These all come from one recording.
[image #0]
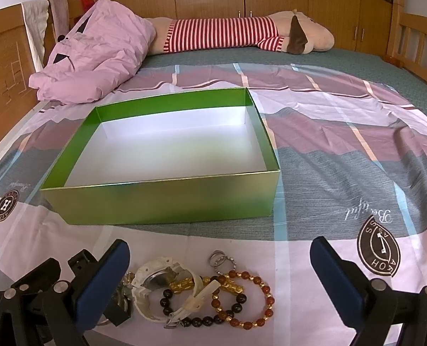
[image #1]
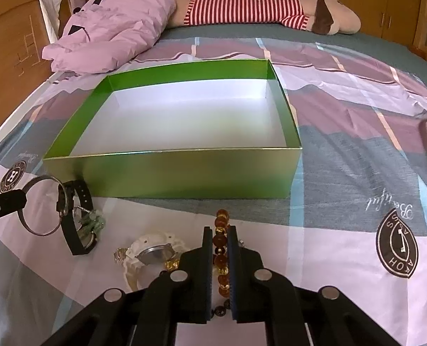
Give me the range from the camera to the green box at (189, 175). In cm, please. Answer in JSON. {"answer_cm": 19.5}
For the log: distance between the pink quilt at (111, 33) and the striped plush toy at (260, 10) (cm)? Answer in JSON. {"answer_cm": 61.5}
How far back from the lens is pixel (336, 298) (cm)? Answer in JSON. {"answer_cm": 5.9}
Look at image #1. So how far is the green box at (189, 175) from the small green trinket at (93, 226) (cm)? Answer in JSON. {"answer_cm": 12.0}
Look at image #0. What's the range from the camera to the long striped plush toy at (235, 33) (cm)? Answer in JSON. {"answer_cm": 83.5}
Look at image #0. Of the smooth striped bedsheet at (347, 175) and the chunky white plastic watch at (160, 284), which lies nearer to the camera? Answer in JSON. {"answer": "chunky white plastic watch"}
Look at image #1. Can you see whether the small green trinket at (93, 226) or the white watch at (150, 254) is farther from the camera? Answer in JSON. {"answer": "small green trinket"}
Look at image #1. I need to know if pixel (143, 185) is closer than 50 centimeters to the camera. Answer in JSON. {"answer": true}
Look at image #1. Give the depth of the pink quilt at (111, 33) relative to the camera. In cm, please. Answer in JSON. {"answer_cm": 52.4}
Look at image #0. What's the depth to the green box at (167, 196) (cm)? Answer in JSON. {"answer_cm": 20.6}
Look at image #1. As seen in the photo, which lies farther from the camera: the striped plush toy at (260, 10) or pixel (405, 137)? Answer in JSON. {"answer": "striped plush toy at (260, 10)"}
